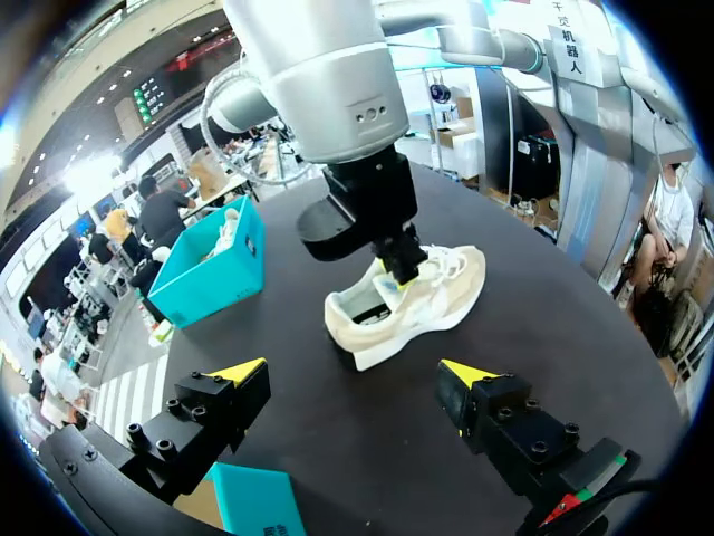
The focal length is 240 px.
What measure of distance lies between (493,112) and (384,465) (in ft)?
7.35

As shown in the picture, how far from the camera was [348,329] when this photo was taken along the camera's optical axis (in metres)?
0.29

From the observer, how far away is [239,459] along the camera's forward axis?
25.6 centimetres

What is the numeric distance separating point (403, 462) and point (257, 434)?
0.23 meters

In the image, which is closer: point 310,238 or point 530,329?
point 310,238

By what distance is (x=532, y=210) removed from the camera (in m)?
1.56

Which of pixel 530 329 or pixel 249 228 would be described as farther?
pixel 249 228

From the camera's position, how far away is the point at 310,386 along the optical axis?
1.105 feet

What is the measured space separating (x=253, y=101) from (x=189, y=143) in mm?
6634

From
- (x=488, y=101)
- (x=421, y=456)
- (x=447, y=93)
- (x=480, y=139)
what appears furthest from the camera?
(x=447, y=93)

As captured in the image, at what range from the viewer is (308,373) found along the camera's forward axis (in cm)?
35.6

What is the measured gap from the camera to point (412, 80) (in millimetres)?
2978

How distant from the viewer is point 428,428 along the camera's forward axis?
24.8 centimetres

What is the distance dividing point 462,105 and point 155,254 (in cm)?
338.8

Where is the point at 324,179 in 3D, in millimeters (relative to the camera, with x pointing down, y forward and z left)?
(-425, 995, 136)

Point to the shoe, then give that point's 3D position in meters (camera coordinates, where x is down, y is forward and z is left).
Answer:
(436, 296), at (0.031, 0.312, -0.114)

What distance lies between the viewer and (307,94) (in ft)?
0.37

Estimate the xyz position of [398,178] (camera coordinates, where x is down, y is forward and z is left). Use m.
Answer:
(-0.082, 0.188, -0.038)
